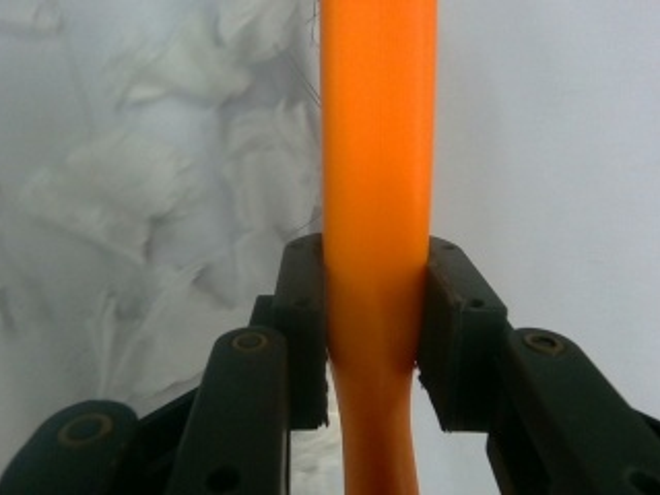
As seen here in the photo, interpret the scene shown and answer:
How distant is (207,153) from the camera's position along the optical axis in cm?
17.9

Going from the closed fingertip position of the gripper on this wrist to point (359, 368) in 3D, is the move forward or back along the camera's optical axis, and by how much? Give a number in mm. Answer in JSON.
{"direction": "back", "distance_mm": 19}

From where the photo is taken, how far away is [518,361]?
67 millimetres

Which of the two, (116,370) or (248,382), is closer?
(248,382)

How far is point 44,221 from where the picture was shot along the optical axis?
0.542 feet

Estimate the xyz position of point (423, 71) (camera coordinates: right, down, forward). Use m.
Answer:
(0.017, -0.032, 0.082)

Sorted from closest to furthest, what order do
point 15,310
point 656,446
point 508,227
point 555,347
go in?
1. point 656,446
2. point 555,347
3. point 15,310
4. point 508,227

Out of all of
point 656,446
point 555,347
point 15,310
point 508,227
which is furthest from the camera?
point 508,227

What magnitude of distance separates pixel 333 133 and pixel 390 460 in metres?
0.071

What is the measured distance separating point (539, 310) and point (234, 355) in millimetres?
183

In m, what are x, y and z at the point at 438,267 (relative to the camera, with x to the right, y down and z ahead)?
(0.022, 0.004, 0.091)

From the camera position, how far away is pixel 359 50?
0.261 feet

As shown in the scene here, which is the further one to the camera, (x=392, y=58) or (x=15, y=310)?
(x=15, y=310)

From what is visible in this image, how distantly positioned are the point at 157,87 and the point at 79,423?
0.149 m

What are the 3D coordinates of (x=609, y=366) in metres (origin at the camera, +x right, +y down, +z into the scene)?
(0.138, 0.059, 0.220)

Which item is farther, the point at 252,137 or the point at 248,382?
the point at 252,137

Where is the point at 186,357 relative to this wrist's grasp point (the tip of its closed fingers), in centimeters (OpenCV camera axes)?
(-6.3, 3.5, 5.7)

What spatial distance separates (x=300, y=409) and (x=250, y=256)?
108 millimetres

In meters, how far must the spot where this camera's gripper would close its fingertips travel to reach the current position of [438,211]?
0.098

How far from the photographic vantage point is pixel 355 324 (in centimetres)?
9.1

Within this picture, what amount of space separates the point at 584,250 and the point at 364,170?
0.178 meters

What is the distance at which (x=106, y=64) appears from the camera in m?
0.171

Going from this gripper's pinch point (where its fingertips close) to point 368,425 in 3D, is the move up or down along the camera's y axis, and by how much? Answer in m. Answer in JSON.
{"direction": "down", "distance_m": 0.032}

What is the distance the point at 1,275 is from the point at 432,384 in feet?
0.523

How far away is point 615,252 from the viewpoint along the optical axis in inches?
8.69

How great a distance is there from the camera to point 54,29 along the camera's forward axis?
0.167 metres

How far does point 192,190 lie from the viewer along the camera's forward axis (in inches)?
6.97
